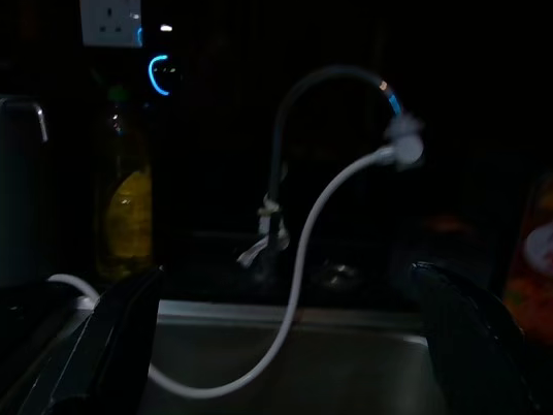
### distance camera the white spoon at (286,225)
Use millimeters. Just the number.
not in this picture

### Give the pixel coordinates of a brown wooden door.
not found

